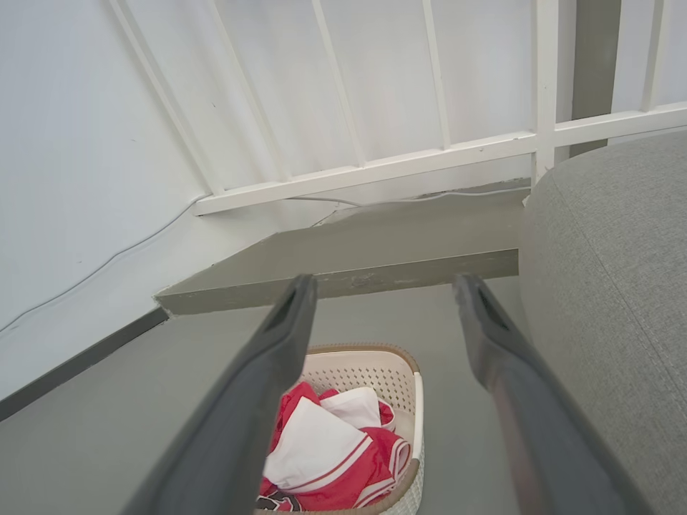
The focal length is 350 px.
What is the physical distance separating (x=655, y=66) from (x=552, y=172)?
1.358 feet

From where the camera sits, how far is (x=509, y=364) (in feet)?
0.244

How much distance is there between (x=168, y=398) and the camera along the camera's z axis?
0.777 metres

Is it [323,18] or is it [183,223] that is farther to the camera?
[183,223]

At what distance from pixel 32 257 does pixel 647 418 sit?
1.096 meters

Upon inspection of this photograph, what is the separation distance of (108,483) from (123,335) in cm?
43.2

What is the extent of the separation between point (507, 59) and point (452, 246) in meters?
0.511

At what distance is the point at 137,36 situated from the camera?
76.5cm

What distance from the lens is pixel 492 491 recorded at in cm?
44.0

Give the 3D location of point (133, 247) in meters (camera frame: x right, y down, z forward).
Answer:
(-0.529, -0.027, 0.933)

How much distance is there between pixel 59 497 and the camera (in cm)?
65.2

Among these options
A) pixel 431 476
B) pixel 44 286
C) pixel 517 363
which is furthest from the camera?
pixel 44 286

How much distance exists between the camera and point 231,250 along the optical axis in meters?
1.076

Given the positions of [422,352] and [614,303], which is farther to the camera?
[422,352]

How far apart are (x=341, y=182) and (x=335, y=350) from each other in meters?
0.443

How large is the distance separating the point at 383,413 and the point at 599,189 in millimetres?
430

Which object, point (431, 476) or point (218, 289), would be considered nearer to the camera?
point (431, 476)

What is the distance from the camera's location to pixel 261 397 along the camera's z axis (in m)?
0.074

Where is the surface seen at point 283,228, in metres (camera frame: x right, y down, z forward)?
(-0.184, -0.093, 1.137)

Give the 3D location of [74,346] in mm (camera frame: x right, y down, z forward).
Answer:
(-688, 229, 943)

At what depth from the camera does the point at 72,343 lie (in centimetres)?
93.9

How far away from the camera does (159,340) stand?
963 millimetres

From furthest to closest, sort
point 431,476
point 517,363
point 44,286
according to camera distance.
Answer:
point 44,286 → point 431,476 → point 517,363
